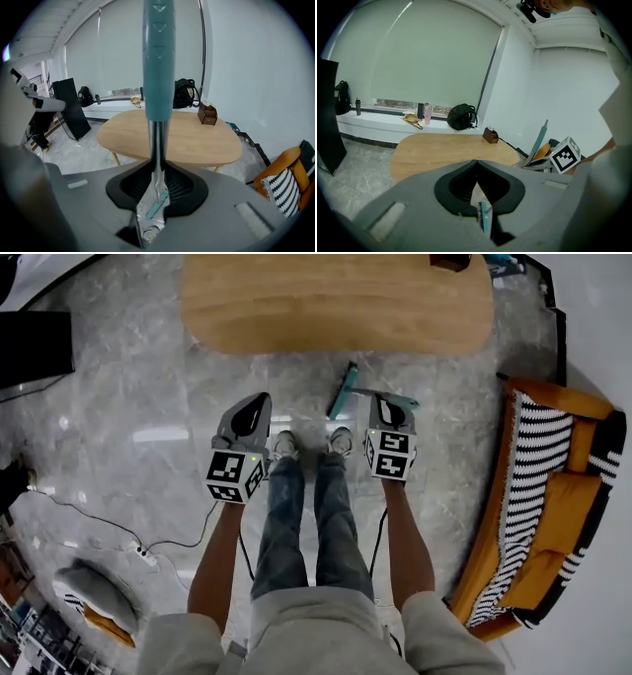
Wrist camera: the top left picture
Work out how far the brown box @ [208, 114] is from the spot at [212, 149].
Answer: 26.9 cm
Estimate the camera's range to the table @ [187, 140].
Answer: 36.6 cm
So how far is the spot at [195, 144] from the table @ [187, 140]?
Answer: 4.6 cm
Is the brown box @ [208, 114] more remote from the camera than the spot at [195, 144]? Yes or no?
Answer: yes
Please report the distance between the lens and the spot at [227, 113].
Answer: 78.2 cm
